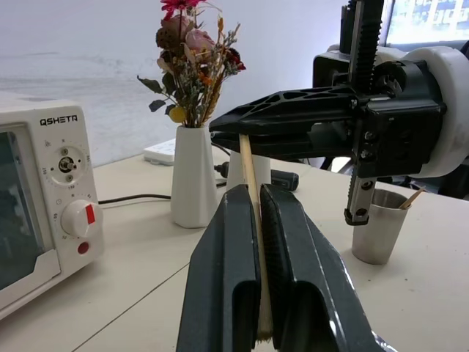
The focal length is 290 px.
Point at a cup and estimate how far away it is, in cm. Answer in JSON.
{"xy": [375, 238], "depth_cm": 34.8}
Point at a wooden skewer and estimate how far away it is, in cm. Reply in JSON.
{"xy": [266, 326], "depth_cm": 6.8}
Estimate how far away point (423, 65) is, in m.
0.129
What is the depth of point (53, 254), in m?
0.277
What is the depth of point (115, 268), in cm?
35.1
